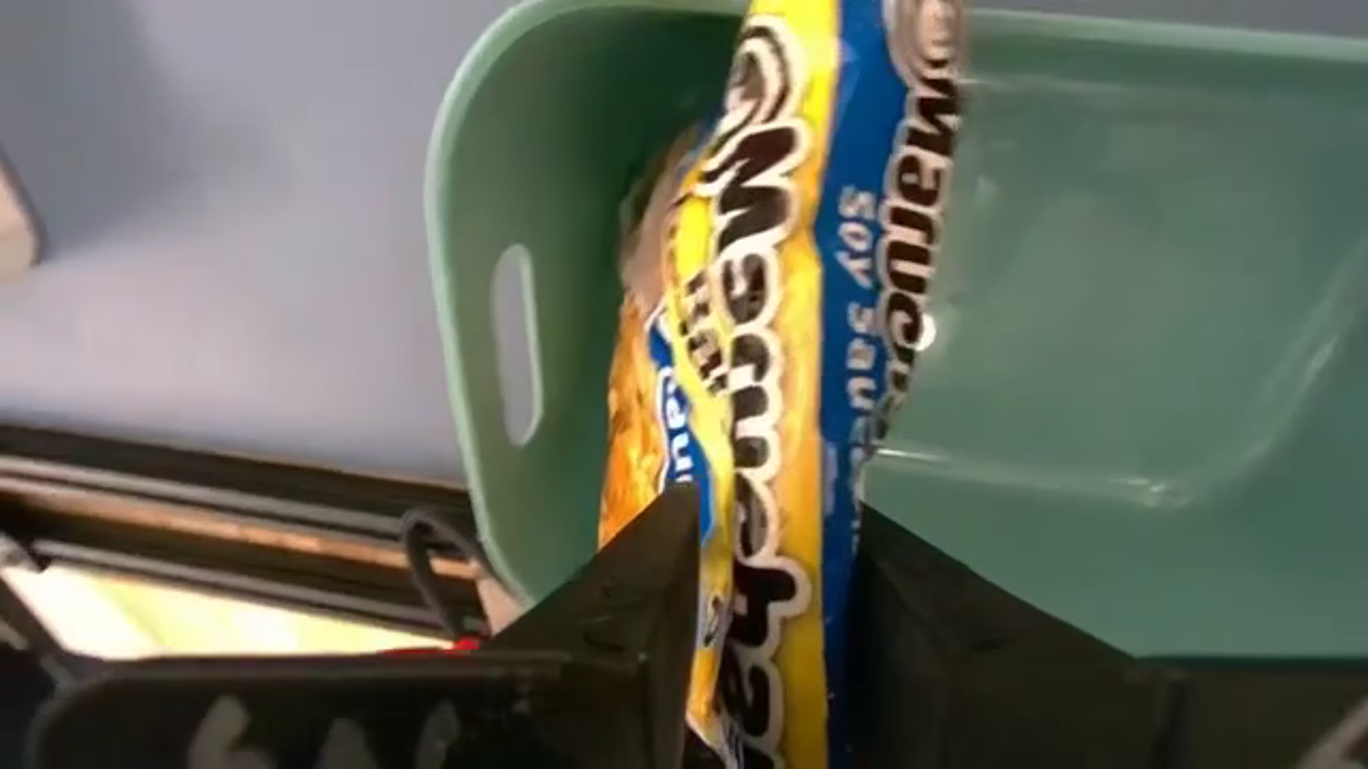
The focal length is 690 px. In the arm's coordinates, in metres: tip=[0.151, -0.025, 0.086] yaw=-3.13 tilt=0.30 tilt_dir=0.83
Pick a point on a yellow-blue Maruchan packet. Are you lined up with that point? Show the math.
Yellow-blue Maruchan packet: pixel (796, 366)
Going straight down, the gripper lands at: (799, 279)
Error right in the image: about 0.005 m
Error up in the image: about 0.037 m (measured in the arm's xy plane; from this camera angle, the point appears below the landing spot)
Image right, in the arm's axes = (cos(yaw), sin(yaw)) = (cos(-3.13), sin(-3.13)) = (-1.000, -0.012)
Image up, in the arm's axes = (-sin(yaw), cos(yaw)) = (0.012, -1.000)
Move = error right * image right + error up * image up = 0.005 * (-1.000, -0.012) + 0.037 * (0.012, -1.000) = (-0.005, -0.037) m
Goal = tip + move = (0.151, -0.025) + (-0.005, -0.037) = (0.146, -0.062) m
Distance to move = sqrt((-0.005)^2 + (-0.037)^2) = 0.037 m
Lined up (within 0.02 m)? 0.037 >= 0.02, so no
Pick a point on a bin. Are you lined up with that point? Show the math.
Bin: pixel (1112, 321)
Going straight down, the gripper lands at: (799, 279)
Error right in the image: about 0.080 m
Error up in the image: about -0.003 m
Image right, in the arm's axes = (cos(yaw), sin(yaw)) = (cos(-3.13), sin(-3.13)) = (-1.000, -0.012)
Image up, in the arm's axes = (-sin(yaw), cos(yaw)) = (0.012, -1.000)
Move = error right * image right + error up * image up = 0.080 * (-1.000, -0.012) + (-0.003) * (0.012, -1.000) = (-0.080, 0.002) m
Goal = tip + move = (0.151, -0.025) + (-0.080, 0.002) = (0.071, -0.023) m
Distance to move = sqrt((-0.080)^2 + 0.002^2) = 0.080 m
Lined up (within 0.02 m)? 0.080 >= 0.02, so no
